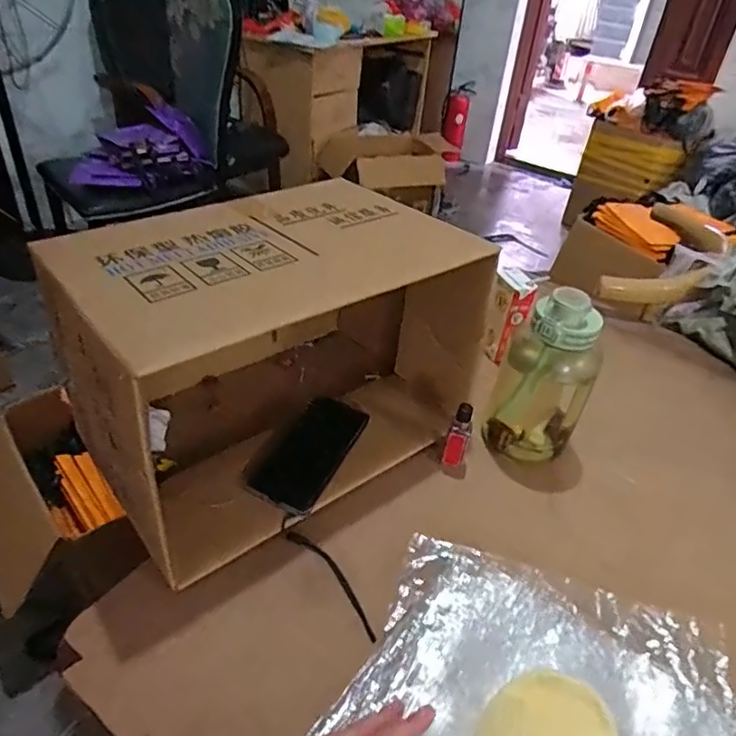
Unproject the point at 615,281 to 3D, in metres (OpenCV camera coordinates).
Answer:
(0.468, -0.163, 1.086)

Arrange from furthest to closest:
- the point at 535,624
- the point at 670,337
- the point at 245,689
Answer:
1. the point at 670,337
2. the point at 535,624
3. the point at 245,689

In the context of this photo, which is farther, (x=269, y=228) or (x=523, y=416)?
(x=523, y=416)

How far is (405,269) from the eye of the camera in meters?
0.605

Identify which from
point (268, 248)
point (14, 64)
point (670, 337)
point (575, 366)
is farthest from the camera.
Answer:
point (14, 64)

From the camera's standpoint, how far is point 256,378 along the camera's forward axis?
78.6cm

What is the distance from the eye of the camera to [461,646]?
1.689 ft

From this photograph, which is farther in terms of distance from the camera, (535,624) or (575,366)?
(575,366)

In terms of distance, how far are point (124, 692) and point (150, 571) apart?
99 mm

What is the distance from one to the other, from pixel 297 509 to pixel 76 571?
73.5cm

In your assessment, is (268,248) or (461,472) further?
(461,472)

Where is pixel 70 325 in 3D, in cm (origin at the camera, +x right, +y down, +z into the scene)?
(-28.5, -4.1, 54.9)

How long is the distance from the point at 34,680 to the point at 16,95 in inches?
71.08

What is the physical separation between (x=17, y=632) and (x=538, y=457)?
1.054 m

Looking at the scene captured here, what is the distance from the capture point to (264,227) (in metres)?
0.640

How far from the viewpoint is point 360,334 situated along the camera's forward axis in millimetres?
775

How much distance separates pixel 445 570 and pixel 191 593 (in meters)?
0.243

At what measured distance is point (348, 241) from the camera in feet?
2.053

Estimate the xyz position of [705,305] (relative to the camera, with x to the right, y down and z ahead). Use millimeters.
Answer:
(655, -122, 1112)

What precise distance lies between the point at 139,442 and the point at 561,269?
2187 millimetres

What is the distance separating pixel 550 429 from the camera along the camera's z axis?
72.0cm

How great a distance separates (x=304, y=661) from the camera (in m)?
0.495

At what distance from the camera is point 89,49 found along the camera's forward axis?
2263 mm
